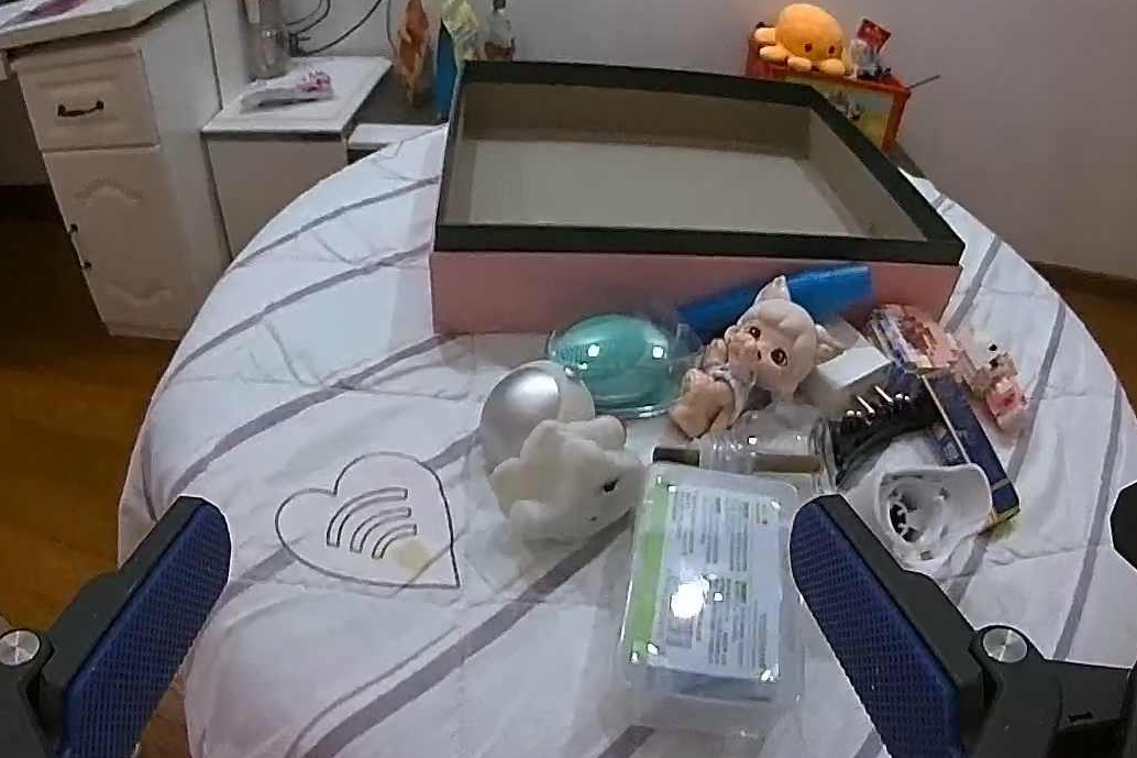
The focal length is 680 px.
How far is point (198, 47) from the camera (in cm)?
113.0
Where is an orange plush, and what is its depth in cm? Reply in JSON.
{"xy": [804, 36], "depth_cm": 114.9}
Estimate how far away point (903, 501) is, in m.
0.214
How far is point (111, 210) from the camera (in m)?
1.139
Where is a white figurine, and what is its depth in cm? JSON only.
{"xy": [572, 478], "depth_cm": 21.8}
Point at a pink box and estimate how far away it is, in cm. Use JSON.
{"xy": [589, 185], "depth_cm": 43.6}
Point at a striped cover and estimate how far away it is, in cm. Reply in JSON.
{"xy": [412, 756], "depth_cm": 17.2}
